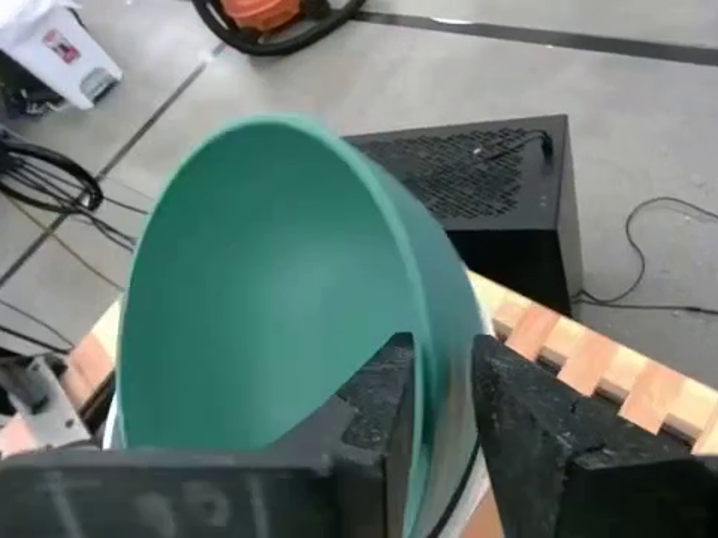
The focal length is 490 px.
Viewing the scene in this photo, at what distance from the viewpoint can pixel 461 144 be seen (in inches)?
34.21

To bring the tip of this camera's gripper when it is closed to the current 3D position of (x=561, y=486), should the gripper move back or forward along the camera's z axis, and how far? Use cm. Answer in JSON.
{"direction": "back", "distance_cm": 4.3}

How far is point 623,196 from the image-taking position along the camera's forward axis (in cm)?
131.5

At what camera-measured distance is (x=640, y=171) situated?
133.0 centimetres

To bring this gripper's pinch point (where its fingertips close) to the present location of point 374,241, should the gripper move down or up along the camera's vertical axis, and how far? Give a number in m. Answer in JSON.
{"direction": "up", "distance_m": 0.029}

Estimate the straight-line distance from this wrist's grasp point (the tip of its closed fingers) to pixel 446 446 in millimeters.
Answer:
20

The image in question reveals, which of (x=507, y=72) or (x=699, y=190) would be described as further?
(x=507, y=72)

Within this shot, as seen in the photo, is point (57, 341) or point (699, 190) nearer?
point (699, 190)

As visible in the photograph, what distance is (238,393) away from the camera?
7.71 inches

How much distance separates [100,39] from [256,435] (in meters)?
3.949

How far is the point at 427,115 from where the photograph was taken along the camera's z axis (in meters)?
1.789

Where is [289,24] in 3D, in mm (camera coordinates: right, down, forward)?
(-332, -1182, 2377)

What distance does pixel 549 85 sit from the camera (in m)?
1.626

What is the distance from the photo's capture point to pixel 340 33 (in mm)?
2289

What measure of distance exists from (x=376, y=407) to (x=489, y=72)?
191.9 centimetres

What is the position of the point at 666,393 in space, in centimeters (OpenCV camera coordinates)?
(12.2, 5.0, 18.2)

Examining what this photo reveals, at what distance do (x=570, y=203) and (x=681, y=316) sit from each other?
491 mm

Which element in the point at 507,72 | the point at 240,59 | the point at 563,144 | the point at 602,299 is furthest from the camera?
the point at 240,59

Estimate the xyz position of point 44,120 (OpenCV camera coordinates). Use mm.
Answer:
(-1906, -904, 3092)

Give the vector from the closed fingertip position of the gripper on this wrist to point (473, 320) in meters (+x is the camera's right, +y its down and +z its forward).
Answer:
(0.010, -0.006, 0.015)

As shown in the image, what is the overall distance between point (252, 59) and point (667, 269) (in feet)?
6.995

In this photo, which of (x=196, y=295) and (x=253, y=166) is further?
(x=196, y=295)

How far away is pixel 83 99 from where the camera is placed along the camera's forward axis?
288.0 cm

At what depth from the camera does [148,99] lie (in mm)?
2691

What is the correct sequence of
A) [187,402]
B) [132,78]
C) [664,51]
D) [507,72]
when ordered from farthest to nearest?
[132,78]
[507,72]
[664,51]
[187,402]

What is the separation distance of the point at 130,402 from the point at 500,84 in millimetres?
1793

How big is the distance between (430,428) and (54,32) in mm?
3239
